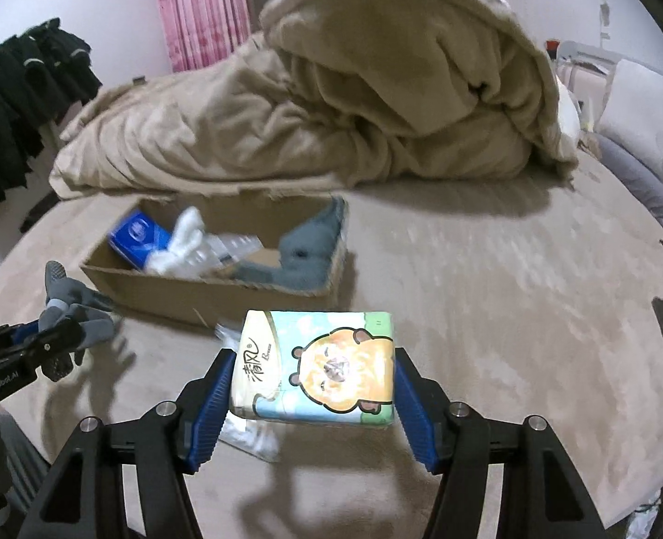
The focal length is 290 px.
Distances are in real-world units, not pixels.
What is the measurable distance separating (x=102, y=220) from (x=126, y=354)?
35.6 centimetres

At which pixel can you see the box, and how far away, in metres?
[205,294], 0.191 metres

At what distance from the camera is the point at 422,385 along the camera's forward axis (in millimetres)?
89

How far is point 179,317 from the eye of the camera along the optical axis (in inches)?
9.03

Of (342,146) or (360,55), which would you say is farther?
(342,146)

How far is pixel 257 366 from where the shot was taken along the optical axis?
0.10 metres

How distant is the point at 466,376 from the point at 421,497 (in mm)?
97

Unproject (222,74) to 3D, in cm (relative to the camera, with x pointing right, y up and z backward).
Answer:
(-16.2, 30.5, -34.4)

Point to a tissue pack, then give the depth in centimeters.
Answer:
(321, 368), 10.0 centimeters

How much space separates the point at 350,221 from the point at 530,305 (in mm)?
229

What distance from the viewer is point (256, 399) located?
3.69 inches

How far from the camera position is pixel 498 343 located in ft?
0.69

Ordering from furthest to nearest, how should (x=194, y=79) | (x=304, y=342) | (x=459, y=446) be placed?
(x=194, y=79) > (x=304, y=342) > (x=459, y=446)

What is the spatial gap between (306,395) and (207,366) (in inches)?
5.99

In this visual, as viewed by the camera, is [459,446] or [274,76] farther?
[274,76]

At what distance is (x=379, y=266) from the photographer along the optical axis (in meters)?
0.28

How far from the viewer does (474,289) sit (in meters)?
0.26

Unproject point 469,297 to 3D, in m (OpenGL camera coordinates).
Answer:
(0.132, -0.026, -0.248)

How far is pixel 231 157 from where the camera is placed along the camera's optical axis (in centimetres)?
38.8
